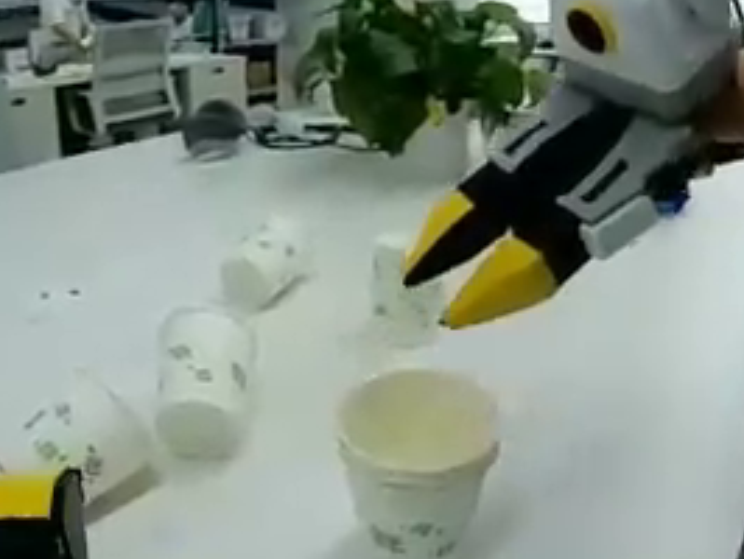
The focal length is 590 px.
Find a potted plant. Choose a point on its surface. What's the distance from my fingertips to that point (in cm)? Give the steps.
Where the fingertips would meet: pixel (408, 424), depth ~ 12.4 cm
Potted plant: pixel (409, 68), depth ~ 79.9 cm
Ahead = object depth - fingertip depth = 79.9 - 12.4 = 67.5 cm
Right of the fingertips ~ -1.1 cm
Down from the fingertips ~ -22.7 cm
Distance = sqrt(ahead**2 + right**2 + down**2) = sqrt(67.5**2 + (-1.1)**2 + (-22.7)**2) = 71.2 cm
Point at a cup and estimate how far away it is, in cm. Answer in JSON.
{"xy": [415, 431], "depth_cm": 25.2}
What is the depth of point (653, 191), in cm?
24.5
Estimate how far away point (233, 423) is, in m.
0.328
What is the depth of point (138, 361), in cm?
43.0
